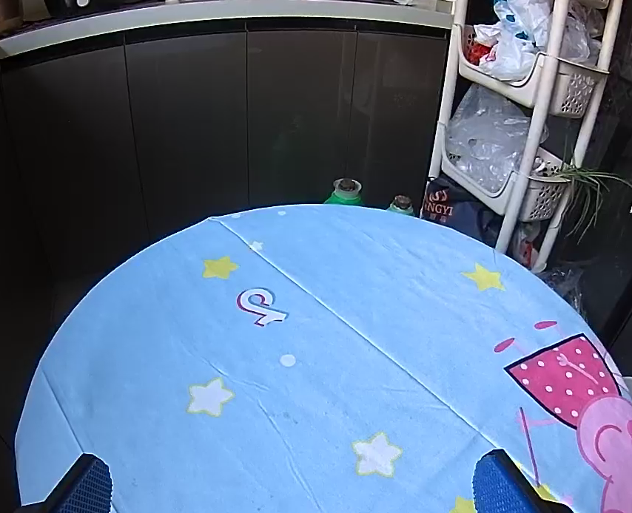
the point at (507, 296) distance to camera (centimetres)	46.9
est. distance the point at (379, 225) to the point at (331, 52) (centimetres)	80.4
estimated depth of the point at (460, 101) (centimetres)	116.9
camera-to-point at (467, 206) distance (centimetres)	115.1
